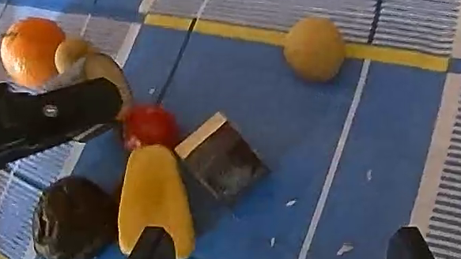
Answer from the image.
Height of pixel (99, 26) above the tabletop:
0.0 inches
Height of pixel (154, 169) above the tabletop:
1.0 inches
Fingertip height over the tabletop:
2.2 inches
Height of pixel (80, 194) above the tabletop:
0.8 inches
